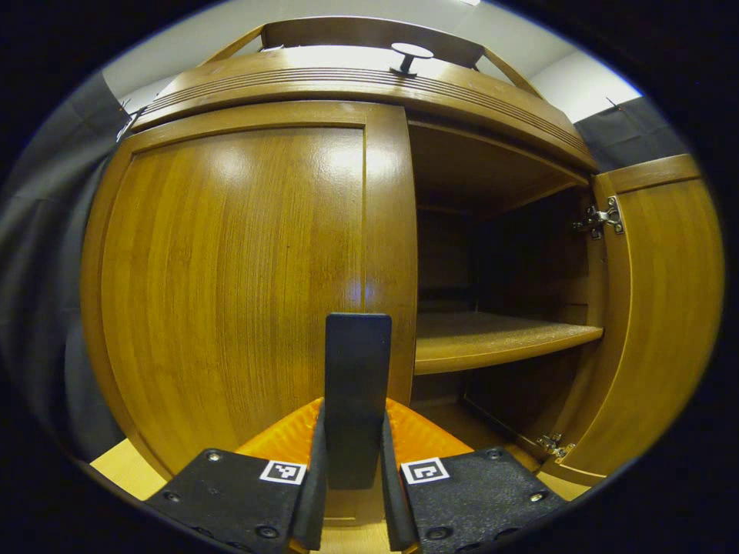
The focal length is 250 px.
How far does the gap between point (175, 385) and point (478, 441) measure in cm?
50.6

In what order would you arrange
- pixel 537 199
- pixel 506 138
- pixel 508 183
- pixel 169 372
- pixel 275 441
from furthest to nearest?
pixel 537 199 → pixel 508 183 → pixel 506 138 → pixel 169 372 → pixel 275 441

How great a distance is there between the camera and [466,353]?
171 mm

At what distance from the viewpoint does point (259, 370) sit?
127 mm

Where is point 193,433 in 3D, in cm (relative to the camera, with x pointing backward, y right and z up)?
(-11.4, -13.2, -13.7)

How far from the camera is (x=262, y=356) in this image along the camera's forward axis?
12.8 centimetres

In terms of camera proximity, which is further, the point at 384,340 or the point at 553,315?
the point at 553,315

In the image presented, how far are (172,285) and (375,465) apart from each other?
0.17 meters

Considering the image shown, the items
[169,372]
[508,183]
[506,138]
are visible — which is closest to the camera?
[169,372]

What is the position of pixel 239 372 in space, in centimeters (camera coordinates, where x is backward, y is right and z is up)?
(-12.5, -7.9, -6.7)

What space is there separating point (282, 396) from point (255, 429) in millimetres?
42

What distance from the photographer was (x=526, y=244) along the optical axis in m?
0.35

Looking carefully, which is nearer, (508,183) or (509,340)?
(509,340)

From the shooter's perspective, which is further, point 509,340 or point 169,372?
point 509,340

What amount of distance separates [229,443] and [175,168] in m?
0.23

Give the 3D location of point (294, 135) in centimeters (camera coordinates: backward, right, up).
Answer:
(-13.5, -4.9, 10.9)

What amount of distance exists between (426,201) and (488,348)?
1.145 feet

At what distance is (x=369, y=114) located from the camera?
14.3cm

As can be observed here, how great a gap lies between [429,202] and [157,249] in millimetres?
445

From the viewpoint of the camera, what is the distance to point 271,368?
0.422 ft

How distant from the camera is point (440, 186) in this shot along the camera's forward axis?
340 mm

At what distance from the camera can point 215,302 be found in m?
0.12

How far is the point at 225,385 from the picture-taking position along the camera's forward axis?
0.402 feet
